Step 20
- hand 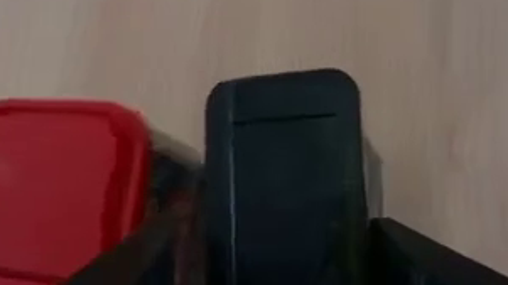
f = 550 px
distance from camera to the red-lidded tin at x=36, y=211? 4.3 inches
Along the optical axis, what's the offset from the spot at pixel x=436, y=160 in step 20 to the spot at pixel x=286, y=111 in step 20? -8.3 inches
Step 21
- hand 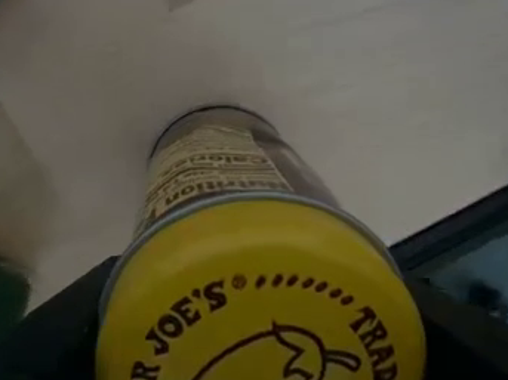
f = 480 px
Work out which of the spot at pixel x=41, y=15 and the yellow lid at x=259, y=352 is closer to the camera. The yellow lid at x=259, y=352
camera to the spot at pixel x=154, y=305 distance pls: 2.8 inches
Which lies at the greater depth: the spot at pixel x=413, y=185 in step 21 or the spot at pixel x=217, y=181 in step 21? The spot at pixel x=413, y=185 in step 21
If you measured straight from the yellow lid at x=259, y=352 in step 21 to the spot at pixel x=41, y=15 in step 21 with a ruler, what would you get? 5.3 inches
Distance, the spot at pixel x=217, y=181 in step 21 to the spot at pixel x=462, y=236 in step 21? 6.8 inches
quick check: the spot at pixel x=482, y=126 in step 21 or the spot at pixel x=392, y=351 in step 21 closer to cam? The spot at pixel x=392, y=351 in step 21
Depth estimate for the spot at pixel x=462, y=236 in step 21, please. 8.9 inches
